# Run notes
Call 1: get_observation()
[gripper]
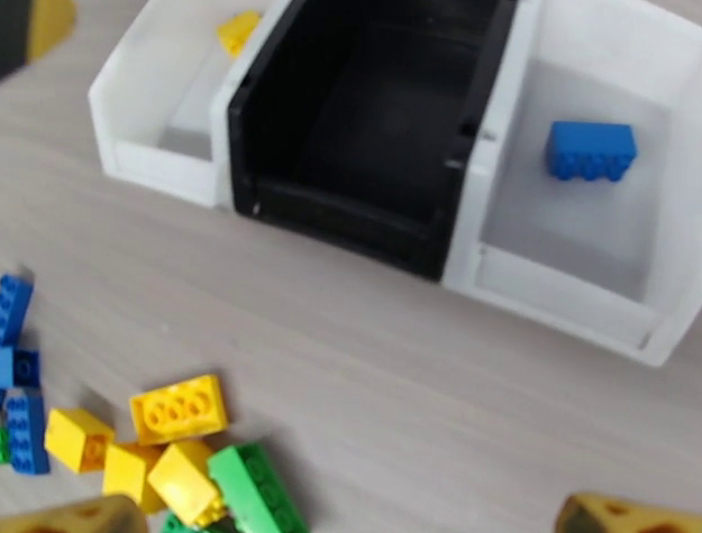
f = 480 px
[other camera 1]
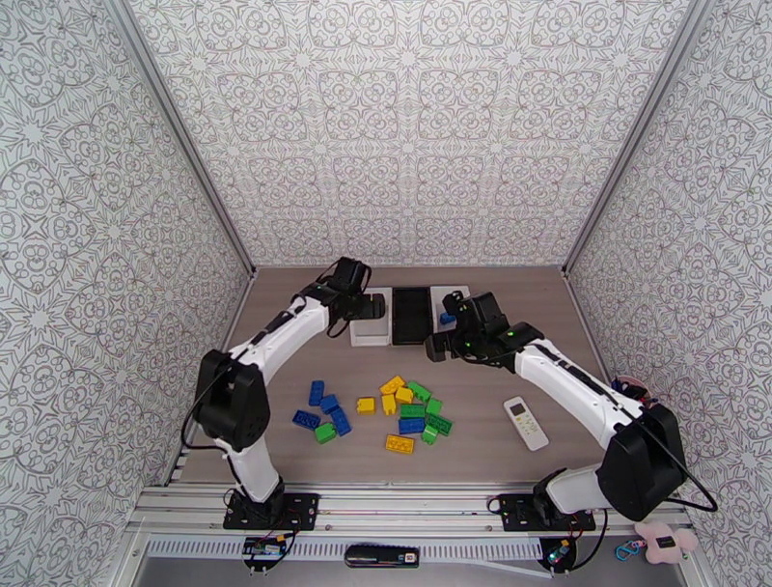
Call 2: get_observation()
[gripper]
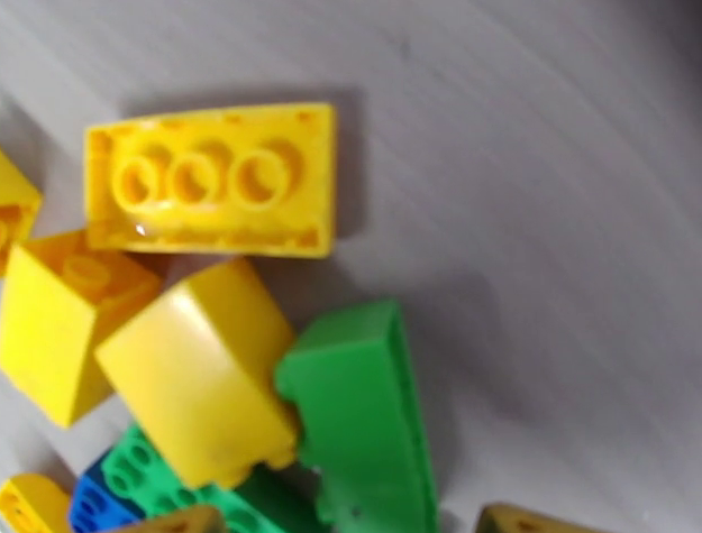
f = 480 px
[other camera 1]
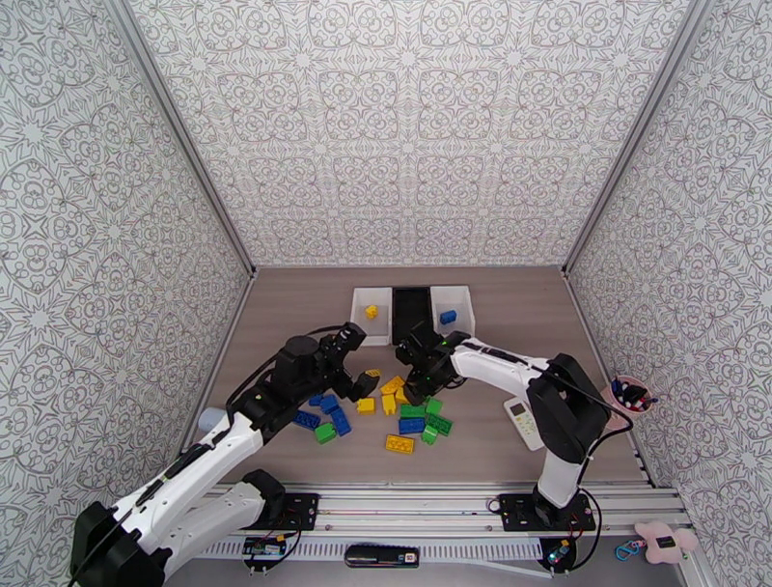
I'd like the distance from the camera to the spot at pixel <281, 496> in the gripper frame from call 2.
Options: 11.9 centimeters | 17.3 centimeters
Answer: 11.9 centimeters
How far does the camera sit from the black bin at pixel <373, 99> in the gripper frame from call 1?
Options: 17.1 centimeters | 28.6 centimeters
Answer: 28.6 centimeters
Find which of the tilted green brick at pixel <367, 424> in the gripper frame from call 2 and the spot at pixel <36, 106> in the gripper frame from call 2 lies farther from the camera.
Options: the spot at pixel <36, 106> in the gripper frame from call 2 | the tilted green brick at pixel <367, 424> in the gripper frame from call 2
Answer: the spot at pixel <36, 106> in the gripper frame from call 2
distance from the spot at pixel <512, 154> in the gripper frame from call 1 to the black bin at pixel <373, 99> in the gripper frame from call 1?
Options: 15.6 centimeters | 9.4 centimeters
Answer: 9.4 centimeters
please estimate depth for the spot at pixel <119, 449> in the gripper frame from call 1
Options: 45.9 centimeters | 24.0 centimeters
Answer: 24.0 centimeters
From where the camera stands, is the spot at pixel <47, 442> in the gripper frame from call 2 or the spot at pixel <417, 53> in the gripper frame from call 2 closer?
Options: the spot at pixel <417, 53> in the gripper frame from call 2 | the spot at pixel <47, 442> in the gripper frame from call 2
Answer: the spot at pixel <417, 53> in the gripper frame from call 2
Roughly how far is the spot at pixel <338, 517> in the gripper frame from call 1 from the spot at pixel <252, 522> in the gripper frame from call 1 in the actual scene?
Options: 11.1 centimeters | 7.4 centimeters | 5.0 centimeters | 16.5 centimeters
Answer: 5.0 centimeters
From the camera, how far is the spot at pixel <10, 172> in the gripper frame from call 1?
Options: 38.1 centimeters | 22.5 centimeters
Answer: 38.1 centimeters
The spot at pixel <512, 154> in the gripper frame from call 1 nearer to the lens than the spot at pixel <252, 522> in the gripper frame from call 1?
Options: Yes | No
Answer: No
